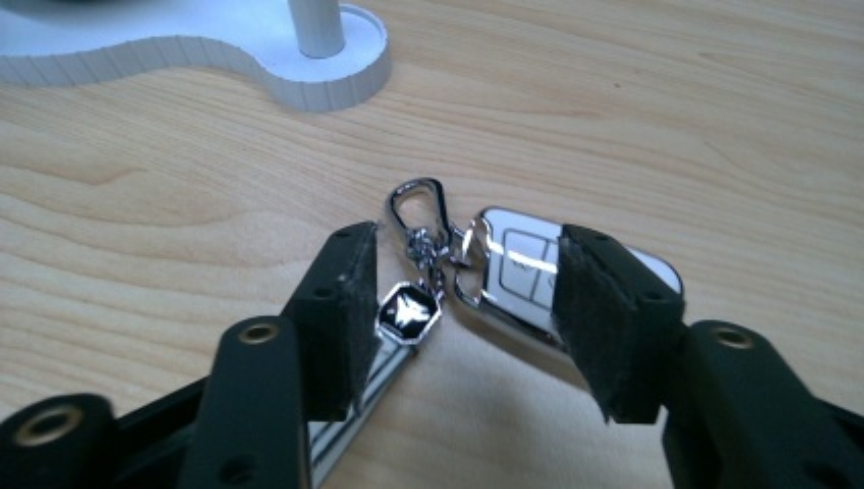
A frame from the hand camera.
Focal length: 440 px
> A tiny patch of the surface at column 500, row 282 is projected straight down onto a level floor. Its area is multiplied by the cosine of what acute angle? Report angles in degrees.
Roughly 19 degrees
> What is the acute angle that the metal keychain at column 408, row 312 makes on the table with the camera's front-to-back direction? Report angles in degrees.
Roughly 2 degrees
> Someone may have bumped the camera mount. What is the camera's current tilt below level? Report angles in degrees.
Roughly 58 degrees
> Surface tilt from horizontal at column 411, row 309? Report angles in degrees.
Roughly 6 degrees
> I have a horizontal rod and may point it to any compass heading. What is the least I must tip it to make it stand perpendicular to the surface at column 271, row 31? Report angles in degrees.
Roughly 89 degrees
